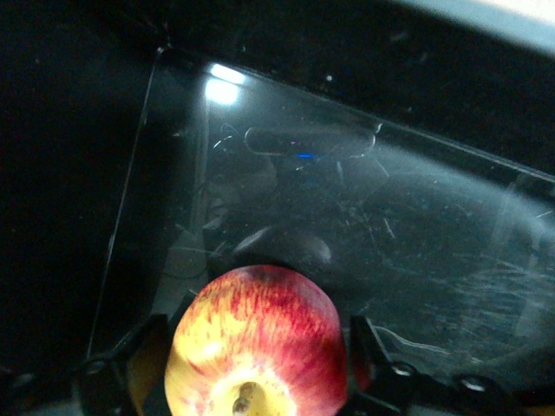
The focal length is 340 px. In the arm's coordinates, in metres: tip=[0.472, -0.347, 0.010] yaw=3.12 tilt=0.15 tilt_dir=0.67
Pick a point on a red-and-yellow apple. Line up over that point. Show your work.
Red-and-yellow apple: at (258, 346)
Spot straight below the gripper: (263, 325)
Error right in the picture ≈ 0.009 m
Error up in the picture ≈ 0.028 m, after correcting for the viewing angle (in raw pixels, the point is below the landing spot)
Picture right, in the arm's axes = (cos(yaw), sin(yaw)) = (cos(3.12), sin(3.12)) = (-1.000, 0.022)
Picture up, in the arm's axes = (-sin(yaw), cos(yaw)) = (-0.022, -1.000)
Move = error right × picture right + error up × picture up = 0.009 × (-1.000, 0.022) + 0.028 × (-0.022, -1.000) = (-0.010, -0.028) m
Target = tip + move = (0.472, -0.347) + (-0.010, -0.028) = (0.462, -0.375) m
Length of the move = √((-0.010)² + (-0.028)²) = 0.030 m
Lined up before the move (within 0.02 m)? 0.030 ≥ 0.02, so no
